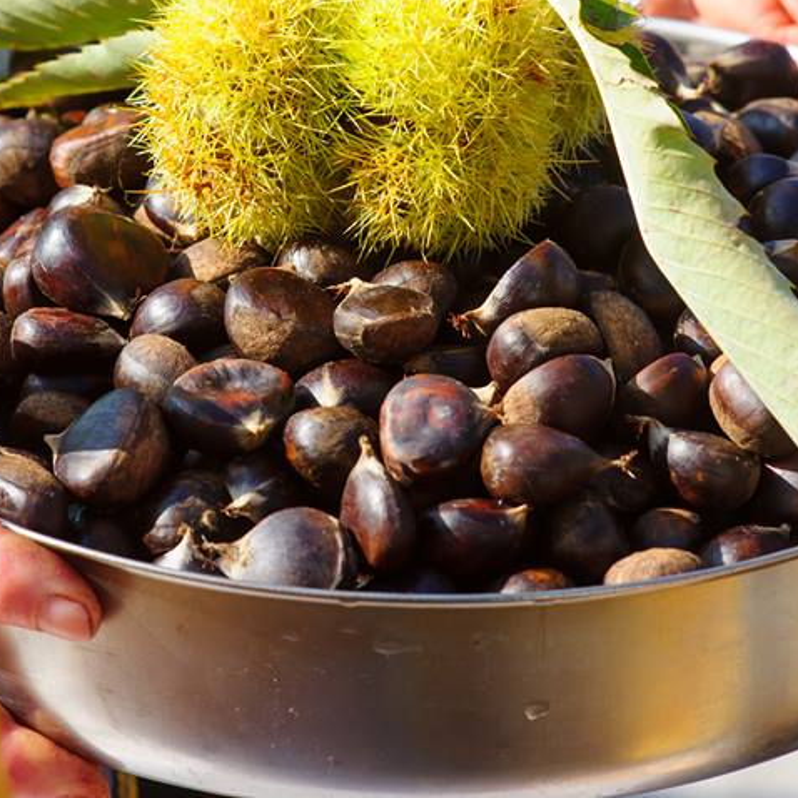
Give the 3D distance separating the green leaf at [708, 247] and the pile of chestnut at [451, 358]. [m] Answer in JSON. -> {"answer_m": 0.078}
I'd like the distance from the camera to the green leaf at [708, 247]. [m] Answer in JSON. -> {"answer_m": 0.582}
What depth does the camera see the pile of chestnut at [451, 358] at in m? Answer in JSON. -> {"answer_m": 0.624}
